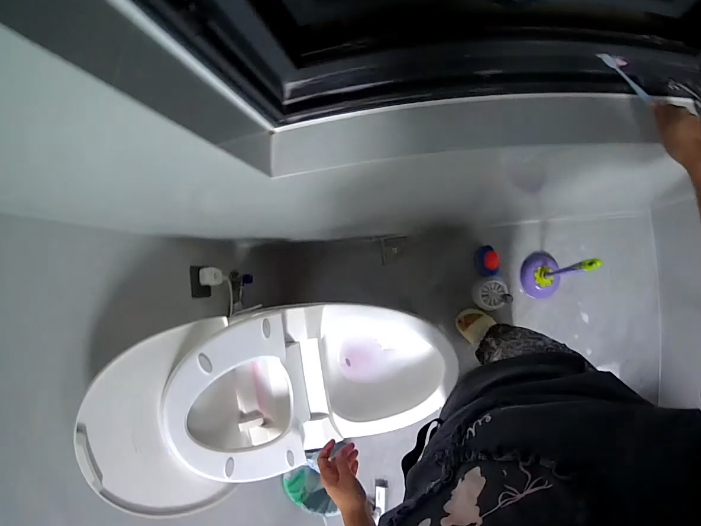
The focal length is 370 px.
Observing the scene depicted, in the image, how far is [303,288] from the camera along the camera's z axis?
1.40 m

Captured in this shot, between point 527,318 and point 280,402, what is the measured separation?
0.92 m

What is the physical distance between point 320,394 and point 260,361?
190 millimetres

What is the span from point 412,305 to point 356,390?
0.40m

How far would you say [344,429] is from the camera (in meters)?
0.99

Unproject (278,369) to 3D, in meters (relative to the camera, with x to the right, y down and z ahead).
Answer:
(-0.201, 0.281, 0.936)

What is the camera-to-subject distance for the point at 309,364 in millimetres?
976

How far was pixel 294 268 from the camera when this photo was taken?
1.36m

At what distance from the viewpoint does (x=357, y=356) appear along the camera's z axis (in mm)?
1171

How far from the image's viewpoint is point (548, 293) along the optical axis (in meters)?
1.21

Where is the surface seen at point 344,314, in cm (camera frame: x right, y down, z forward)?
(-2.3, 16.3, 116.6)

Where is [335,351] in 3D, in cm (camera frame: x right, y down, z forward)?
(-5.6, 28.6, 116.9)

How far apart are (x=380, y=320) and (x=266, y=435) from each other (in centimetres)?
51.9

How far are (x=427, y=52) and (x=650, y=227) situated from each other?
4.075 feet

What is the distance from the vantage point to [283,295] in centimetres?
137.4

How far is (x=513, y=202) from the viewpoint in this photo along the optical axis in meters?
1.17

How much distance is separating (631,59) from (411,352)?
1031mm

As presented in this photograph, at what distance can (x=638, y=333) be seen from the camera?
3.595ft
